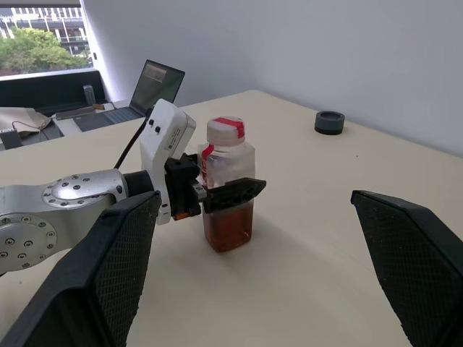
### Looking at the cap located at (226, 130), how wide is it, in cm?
roughly 3.7 centimeters

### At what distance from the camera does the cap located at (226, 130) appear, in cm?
It's roughly 27.9 centimeters from the lens.

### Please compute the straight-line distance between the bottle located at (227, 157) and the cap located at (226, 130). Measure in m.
My estimate is 0.027 meters.

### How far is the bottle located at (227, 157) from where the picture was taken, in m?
Somewhere near 0.286 meters.

